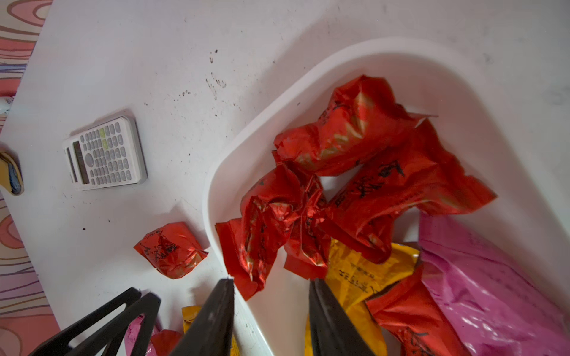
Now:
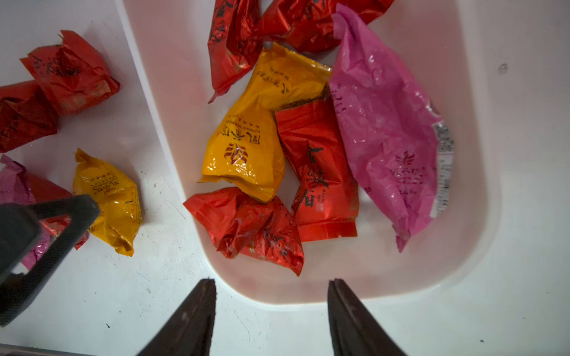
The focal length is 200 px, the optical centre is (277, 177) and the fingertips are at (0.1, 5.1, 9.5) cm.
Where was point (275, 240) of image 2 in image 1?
out of view
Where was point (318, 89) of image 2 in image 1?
[405, 272]
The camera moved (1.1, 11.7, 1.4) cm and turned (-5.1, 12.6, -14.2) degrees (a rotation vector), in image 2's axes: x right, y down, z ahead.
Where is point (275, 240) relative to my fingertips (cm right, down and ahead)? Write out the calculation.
In image 1: out of view, so can't triangulate
Depth by eye ≈ 13.3 cm
Right of the camera ≈ -0.1 cm
Down from the camera ≈ 3.9 cm
Offset = (right, down, depth) - fingertips = (-0.1, 3.9, 13.3) - (0.1, 5.1, 9.5) = (-0.2, -1.2, 3.8) cm
If I closed now, would that point be between the fingertips? no
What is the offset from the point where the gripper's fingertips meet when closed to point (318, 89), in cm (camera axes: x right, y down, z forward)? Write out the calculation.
In image 1: (405, 272)
Lens distortion: small
Corrected for the turn = (405, 272) rotated by (5.1, -12.6, 14.2) degrees = (326, 263)
Shift in y = 263 - 89 = 174 px
Pixels from centre = 263 - 177 = 86 px
Depth = (focal length · move down - pixels from centre · move ahead) / shift = (200 · 11.7 - 86 · 1.4) / 174 = (2340 - 120.4) / 174 = 2219.6 / 174 = 12.8 cm
Right of the camera ≈ 2.6 cm
Down from the camera ≈ -5.3 cm
Offset = (right, down, depth) - fingertips = (2.6, -5.3, 12.8) - (0.1, 5.1, 9.5) = (2.5, -10.4, 3.3) cm
If I closed now, would that point be between the fingertips? no
